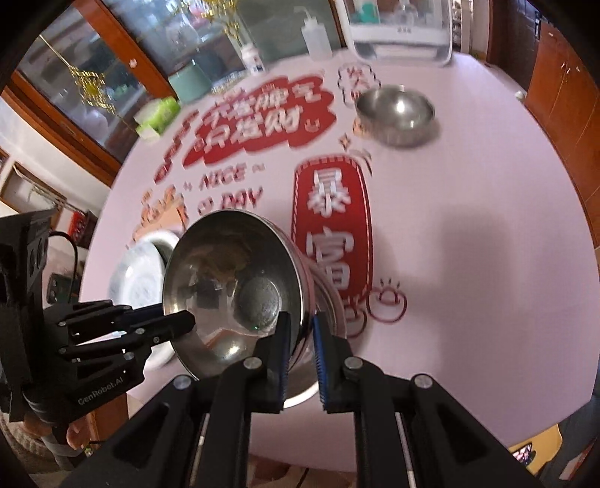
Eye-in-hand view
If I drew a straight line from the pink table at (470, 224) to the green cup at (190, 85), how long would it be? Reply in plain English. The Euclidean distance from the pink table at (470, 224) to the green cup at (190, 85) measures 0.762 m.
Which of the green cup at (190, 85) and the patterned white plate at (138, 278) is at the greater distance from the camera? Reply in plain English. Of the green cup at (190, 85) and the patterned white plate at (138, 278), the camera is farther from the green cup.
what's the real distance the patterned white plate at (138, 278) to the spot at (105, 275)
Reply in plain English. Measured point to point, the patterned white plate at (138, 278) and the spot at (105, 275) are 0.187 m apart.
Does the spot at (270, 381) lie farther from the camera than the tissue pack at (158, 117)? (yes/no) No
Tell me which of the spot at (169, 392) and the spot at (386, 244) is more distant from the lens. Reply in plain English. Given the spot at (169, 392) and the spot at (386, 244), the farther one from the lens is the spot at (386, 244).
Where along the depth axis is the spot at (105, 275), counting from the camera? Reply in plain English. From where the picture was taken, the spot at (105, 275) is about 0.386 m away.
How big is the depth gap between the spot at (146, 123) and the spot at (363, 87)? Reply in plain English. Relative to the camera, the spot at (146, 123) is deeper than the spot at (363, 87) by 0.137 m.
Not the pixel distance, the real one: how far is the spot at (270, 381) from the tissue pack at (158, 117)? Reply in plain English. The distance separating the spot at (270, 381) and the tissue pack at (158, 117) is roughly 0.744 m.
